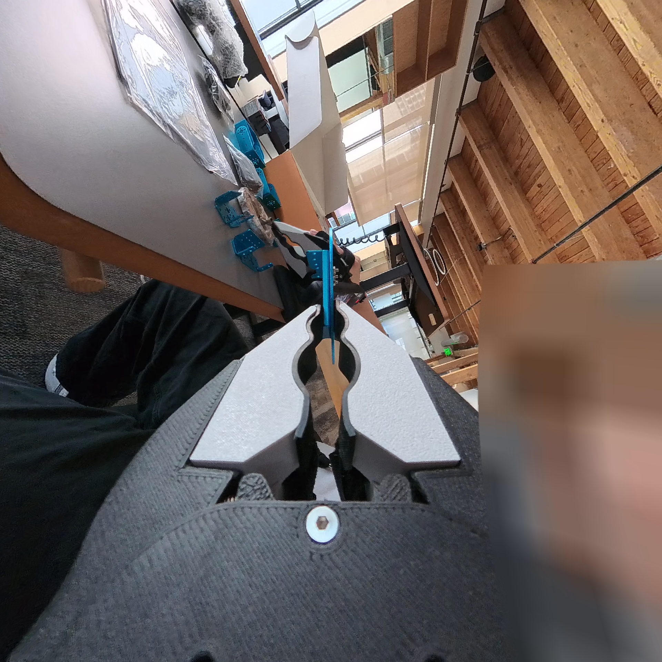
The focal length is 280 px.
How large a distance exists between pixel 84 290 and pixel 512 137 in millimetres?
5467

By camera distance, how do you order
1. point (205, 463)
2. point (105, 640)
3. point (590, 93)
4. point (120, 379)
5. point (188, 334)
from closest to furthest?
point (105, 640) < point (205, 463) < point (188, 334) < point (120, 379) < point (590, 93)

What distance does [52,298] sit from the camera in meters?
0.795

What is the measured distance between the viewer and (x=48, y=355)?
738 millimetres

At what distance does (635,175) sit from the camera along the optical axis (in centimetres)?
228.3

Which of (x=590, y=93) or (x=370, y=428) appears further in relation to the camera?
(x=590, y=93)

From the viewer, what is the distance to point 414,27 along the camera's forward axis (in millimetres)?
3213

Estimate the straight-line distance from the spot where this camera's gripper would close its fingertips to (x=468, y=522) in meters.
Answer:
0.115

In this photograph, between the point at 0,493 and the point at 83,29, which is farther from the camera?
the point at 83,29

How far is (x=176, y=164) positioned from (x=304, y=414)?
1.085 ft

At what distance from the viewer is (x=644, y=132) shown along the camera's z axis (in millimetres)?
2267

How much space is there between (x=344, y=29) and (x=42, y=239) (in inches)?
160.28

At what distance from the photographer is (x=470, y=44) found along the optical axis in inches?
140.40

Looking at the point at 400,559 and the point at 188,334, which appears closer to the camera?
the point at 400,559

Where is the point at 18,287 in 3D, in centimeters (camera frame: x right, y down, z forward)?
(-81.7, -11.5, 72.7)

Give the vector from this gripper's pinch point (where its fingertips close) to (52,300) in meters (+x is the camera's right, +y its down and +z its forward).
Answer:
(-0.794, -0.072, 0.640)

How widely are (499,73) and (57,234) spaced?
491.0 centimetres

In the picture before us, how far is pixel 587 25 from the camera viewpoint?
2438 mm

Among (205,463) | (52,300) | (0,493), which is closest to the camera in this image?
(205,463)

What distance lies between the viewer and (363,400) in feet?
0.262

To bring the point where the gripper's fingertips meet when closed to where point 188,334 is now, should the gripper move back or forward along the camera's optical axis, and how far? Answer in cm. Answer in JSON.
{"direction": "forward", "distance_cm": 35.2}

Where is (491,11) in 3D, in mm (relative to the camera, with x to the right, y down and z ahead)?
(1915, -3811, 3313)

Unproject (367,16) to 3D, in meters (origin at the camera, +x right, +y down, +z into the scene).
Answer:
(0.370, -3.166, 2.798)

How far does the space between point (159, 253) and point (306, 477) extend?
261 mm

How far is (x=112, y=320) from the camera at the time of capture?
0.584 meters

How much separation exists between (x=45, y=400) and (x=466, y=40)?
5.344m

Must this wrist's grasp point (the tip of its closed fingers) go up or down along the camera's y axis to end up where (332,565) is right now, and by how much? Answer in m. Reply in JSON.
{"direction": "down", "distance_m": 0.052}
